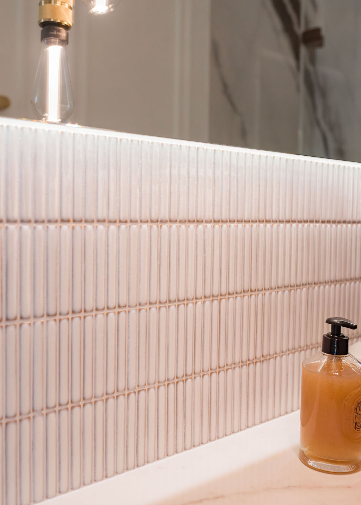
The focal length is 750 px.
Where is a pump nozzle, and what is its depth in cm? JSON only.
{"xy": [336, 337], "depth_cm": 87.4}
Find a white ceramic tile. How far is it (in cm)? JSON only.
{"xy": [12, 173], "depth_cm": 73.1}
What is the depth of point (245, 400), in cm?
95.9
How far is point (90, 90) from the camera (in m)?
0.756
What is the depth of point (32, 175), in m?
0.742
